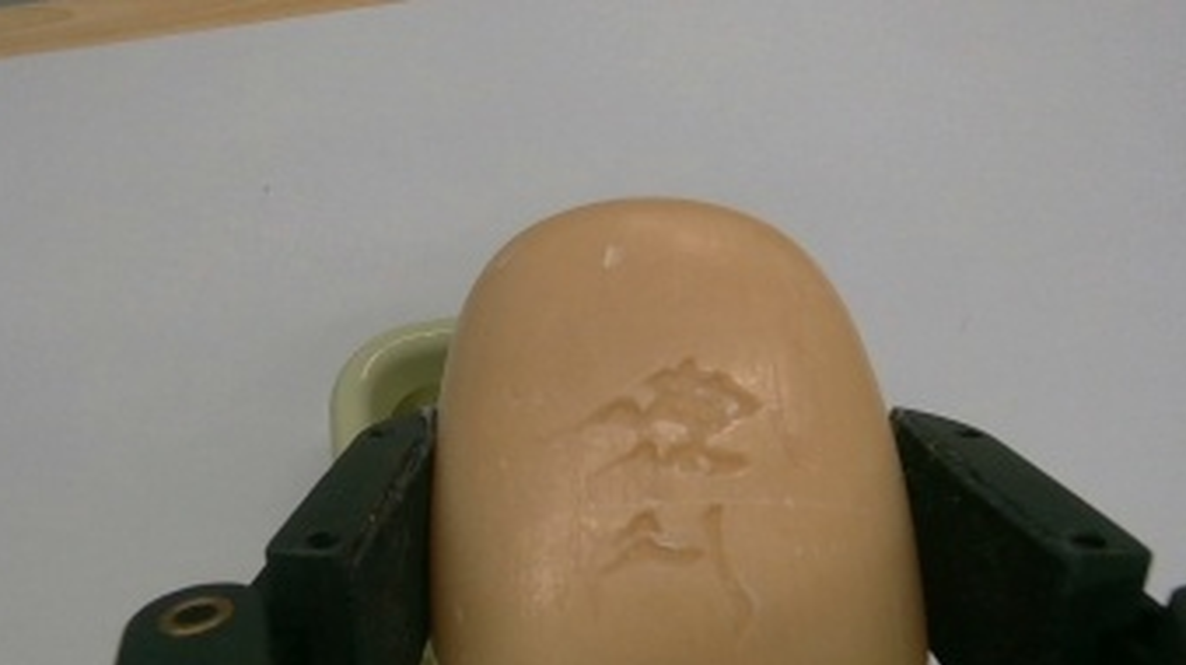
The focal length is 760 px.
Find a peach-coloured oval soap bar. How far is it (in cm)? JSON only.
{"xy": [680, 614], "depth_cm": 7.3}
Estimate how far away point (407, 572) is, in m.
0.081
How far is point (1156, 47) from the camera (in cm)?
28.4
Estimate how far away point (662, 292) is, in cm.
8.7
